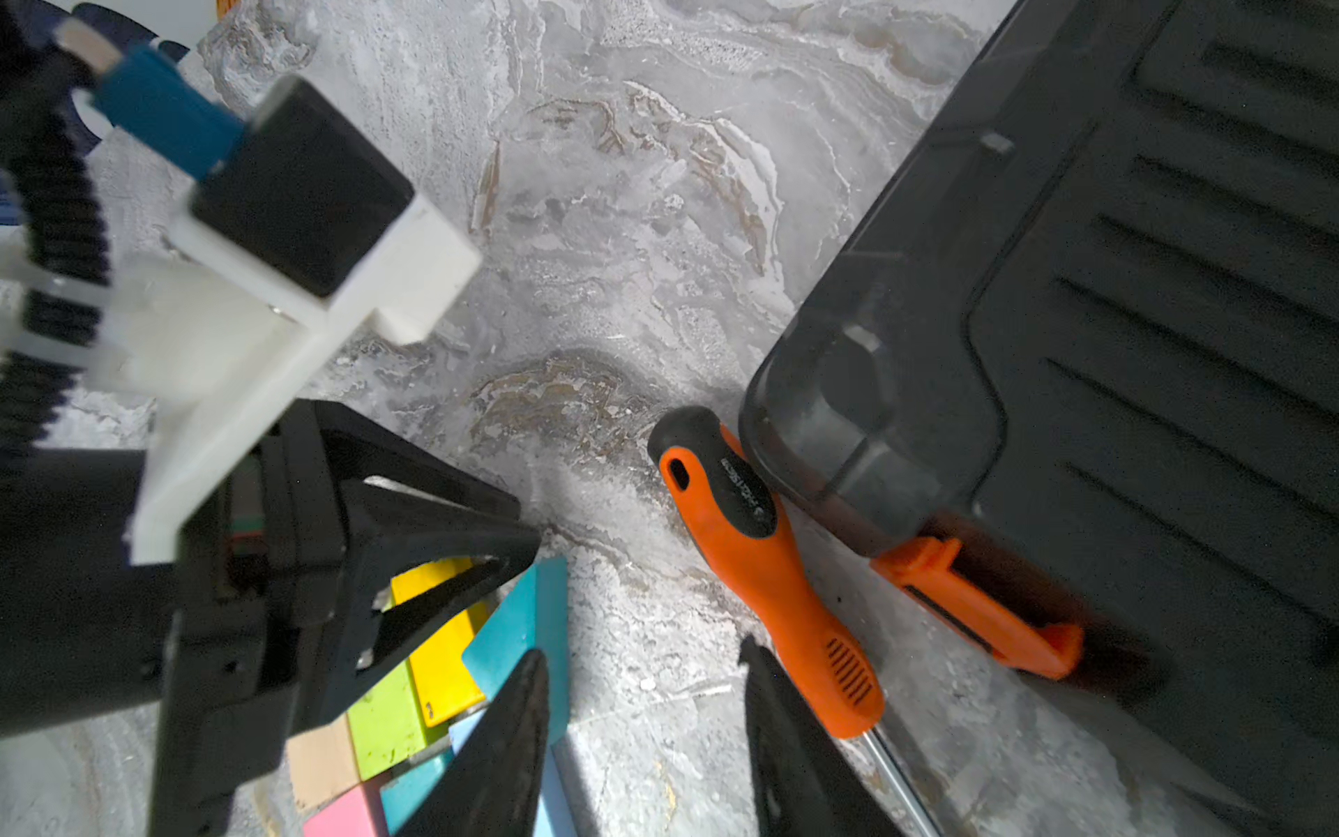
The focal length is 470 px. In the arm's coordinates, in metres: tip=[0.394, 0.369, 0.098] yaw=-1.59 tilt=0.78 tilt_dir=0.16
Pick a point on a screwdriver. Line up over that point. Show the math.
Screwdriver: pixel (727, 503)
Where the gripper would land: (690, 625)
Gap right in the picture ≈ 0.016 m
Gap up in the picture ≈ 0.038 m
Picture right, in the arm's axes = (cos(yaw), sin(yaw)) = (cos(-1.59), sin(-1.59)) = (-0.019, -1.000)
Picture up, in the arm's axes = (-sin(yaw), cos(yaw)) = (1.000, -0.019)
Move = gap right × picture right + gap up × picture up = 0.016 × (-0.019, -1.000) + 0.038 × (1.000, -0.019) = (0.038, -0.017) m
New position = tip + move = (0.394, 0.369) + (0.038, -0.017) = (0.432, 0.352) m
Length of the move = √(0.038² + (-0.017)²) = 0.042 m
Already lined up (within 0.02 m)? 0.042 ≥ 0.02, so no
